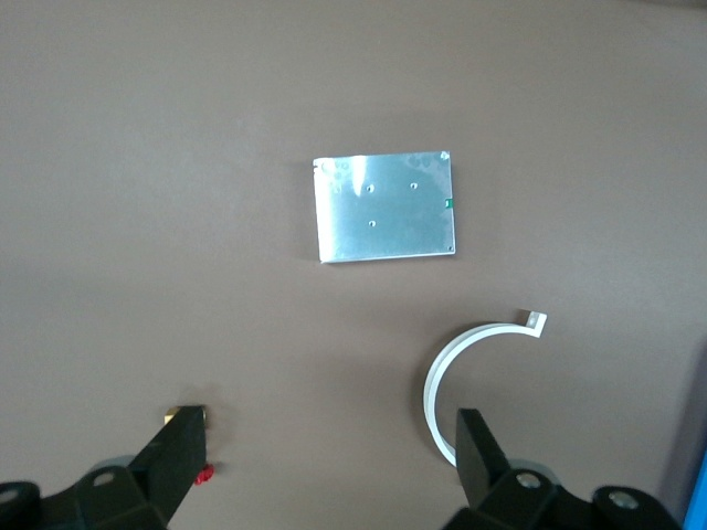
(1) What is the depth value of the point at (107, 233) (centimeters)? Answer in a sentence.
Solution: From the viewpoint of this photo, the point at (107, 233) is 43.9 cm away.
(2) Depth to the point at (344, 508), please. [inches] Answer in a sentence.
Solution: The estimated depth of the point at (344, 508) from the camera is 18.1 in.
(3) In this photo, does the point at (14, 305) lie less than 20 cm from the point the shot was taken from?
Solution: Nope.
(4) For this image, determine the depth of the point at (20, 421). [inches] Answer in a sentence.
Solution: The camera sees the point at (20, 421) at a depth of 17.5 in.
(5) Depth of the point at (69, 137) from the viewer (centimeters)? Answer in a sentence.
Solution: Seen from the camera, the point at (69, 137) lies at a depth of 43.2 cm.
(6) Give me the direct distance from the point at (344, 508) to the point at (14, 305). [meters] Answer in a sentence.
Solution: The direct distance between the point at (344, 508) and the point at (14, 305) works out to 0.406 m.
